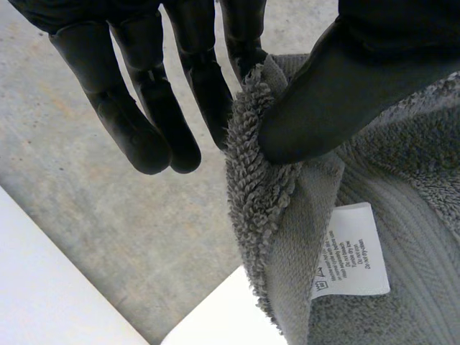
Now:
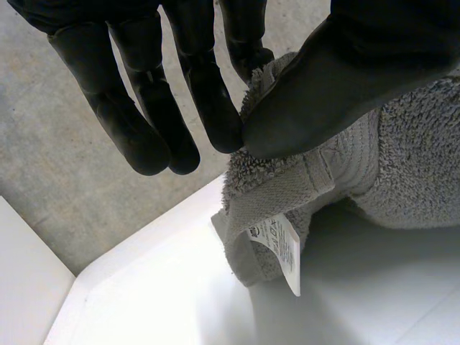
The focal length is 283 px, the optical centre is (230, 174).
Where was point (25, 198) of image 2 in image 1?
[108, 281]
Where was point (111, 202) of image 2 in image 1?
[177, 275]
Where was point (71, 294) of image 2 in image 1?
out of view
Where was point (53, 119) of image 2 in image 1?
[125, 211]
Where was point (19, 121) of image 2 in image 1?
[99, 217]
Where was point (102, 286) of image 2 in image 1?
out of view
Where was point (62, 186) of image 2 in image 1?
[136, 267]
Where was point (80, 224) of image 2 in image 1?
[154, 299]
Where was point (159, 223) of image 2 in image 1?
[223, 291]
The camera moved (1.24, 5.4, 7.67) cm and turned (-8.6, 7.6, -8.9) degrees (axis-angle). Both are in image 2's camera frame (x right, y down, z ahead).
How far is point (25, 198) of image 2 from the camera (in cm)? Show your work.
In image 1: (108, 281)
Lens distortion: small
Corrected for the turn = (108, 281) rotated by (8.6, -7.6, 8.9) degrees = (54, 217)
Disparity in x = 54 - 25 = 29 px
Pixels from centre = 54 - 230 = -176 px
Depth = (focal length * move right - pixels from centre * move ahead) / disparity = (283 * 1.24 - (-176) * 7.67) / 29 = (350.92 - (-1349.92)) / 29 = 1700.84 / 29 = 58.6 cm
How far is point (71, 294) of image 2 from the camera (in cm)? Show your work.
In image 1: out of view, so can't triangulate
Estimated depth ≈ 52.9 cm
